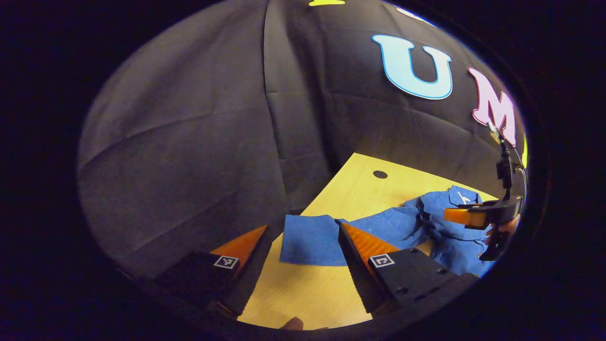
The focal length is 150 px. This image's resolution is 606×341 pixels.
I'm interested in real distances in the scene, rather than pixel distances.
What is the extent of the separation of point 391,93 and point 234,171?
0.70 metres

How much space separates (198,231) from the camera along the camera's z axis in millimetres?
491

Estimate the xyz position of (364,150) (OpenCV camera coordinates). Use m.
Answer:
(0.276, -0.121, 0.628)

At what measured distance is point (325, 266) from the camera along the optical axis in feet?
0.74

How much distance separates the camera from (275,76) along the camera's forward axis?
504 mm

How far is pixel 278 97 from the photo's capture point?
1.842 feet

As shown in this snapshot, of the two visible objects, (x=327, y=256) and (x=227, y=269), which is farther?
(x=327, y=256)

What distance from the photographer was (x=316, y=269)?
0.22m

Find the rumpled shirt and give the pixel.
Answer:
(445,232)

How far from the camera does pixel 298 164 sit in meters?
0.78

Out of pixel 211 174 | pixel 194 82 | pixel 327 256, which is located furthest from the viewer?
pixel 211 174

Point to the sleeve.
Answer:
(307, 239)

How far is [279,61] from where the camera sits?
464 mm

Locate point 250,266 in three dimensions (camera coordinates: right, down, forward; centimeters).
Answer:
(-3.5, 6.8, 7.8)

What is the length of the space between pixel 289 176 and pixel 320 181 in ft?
0.62

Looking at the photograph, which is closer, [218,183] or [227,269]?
[227,269]

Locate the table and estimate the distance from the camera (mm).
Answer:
(360,189), 437 mm

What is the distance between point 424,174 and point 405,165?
0.327 ft

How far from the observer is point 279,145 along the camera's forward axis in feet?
2.26

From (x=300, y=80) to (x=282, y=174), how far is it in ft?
1.71
